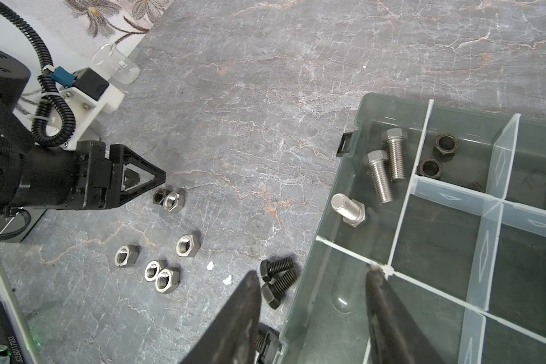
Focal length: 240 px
To centre the dark grey organizer box at <512, 297>, which direction would be productive to pan, right or left?
right
Is a right pan the correct fix for the black nut at <444, 149> being off-centre?
yes
